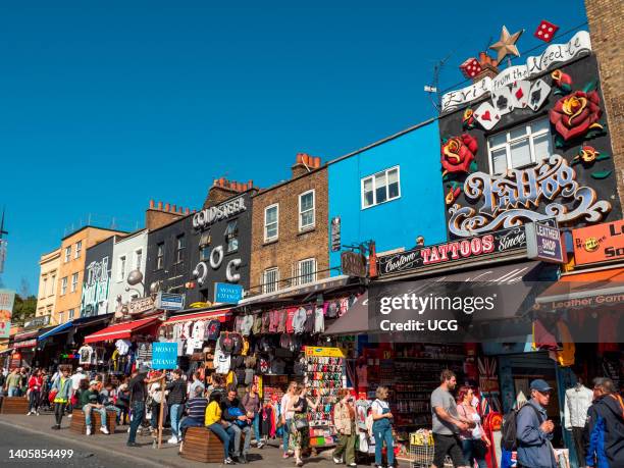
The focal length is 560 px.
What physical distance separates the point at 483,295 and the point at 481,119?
6144 mm

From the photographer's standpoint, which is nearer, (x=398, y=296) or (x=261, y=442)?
(x=398, y=296)

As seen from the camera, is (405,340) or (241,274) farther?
(241,274)

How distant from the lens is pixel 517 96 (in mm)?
14906

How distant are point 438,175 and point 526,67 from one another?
3.84m

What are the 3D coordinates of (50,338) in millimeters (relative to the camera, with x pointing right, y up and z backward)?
(-15116, -6011, -32156)

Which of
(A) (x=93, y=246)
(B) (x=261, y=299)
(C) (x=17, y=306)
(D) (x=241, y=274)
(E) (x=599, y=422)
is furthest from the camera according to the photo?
(C) (x=17, y=306)

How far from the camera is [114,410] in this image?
16.8 m

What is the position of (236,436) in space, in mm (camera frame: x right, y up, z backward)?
(-1613, -4308, -11812)

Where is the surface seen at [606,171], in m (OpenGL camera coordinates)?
(6.76, 1.43, -12.79)

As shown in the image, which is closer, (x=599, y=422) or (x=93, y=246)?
(x=599, y=422)

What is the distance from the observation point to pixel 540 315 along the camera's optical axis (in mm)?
11133

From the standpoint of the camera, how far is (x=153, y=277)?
29.7 m

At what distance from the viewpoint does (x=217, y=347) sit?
62.5 ft

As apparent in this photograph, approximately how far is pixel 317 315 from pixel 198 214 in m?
13.0

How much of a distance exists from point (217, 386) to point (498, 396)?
6507mm

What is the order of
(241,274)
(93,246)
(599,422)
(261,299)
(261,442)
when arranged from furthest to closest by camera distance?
1. (93,246)
2. (241,274)
3. (261,299)
4. (261,442)
5. (599,422)

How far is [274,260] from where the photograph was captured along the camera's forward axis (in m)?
22.0

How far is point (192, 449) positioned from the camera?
11.8 metres

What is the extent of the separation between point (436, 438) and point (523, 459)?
1689mm

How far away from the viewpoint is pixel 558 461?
931 cm

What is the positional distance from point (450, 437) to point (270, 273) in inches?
582

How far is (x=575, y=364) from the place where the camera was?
37.0ft
